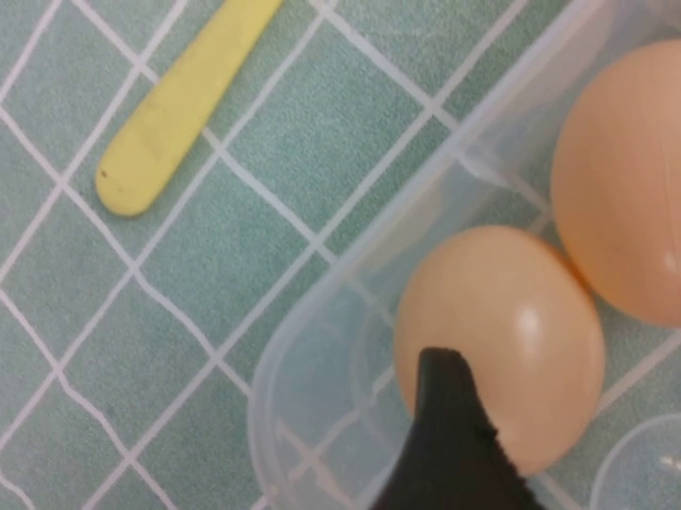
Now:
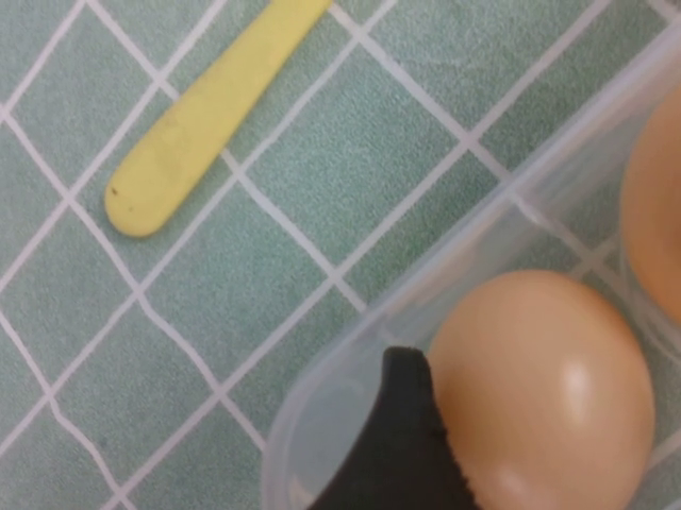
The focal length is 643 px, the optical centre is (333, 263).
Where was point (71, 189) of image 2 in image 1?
[64, 174]
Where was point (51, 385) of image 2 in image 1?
[58, 360]
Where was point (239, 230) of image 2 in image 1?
[224, 204]
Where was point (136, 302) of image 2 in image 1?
[133, 278]
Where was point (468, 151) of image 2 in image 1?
[433, 116]
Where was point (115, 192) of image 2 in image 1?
[105, 175]
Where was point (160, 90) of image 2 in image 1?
[141, 75]
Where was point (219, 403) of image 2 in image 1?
[216, 367]
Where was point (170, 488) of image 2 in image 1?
[176, 448]
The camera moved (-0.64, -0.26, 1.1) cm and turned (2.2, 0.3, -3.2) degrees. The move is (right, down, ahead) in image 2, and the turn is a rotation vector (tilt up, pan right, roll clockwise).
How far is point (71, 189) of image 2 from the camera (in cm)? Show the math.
Match in image 1: (64, 174)
Lens distortion: small
Corrected for the turn = (64, 174) rotated by (-2.2, -0.3, 3.2) degrees = (66, 184)
Shift in x = 66 - 71 = -5 px, too small to triangulate
Depth ≈ 20.9 cm
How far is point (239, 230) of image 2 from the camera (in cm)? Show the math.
Match in image 1: (224, 204)
Lens distortion: small
Corrected for the turn = (224, 204) rotated by (-2.2, -0.3, 3.2) degrees = (224, 223)
Shift in x = 224 - 239 = -15 px
Pixels from centre = 224 - 333 = -109 px
Depth = (focal length * move right - pixels from centre * move ahead) / shift = (643 * (-0.64) - (-109) * 1.1) / (-15) = (-411.52 - (-119.9)) / (-15) = -291.62 / (-15) = 19.4 cm
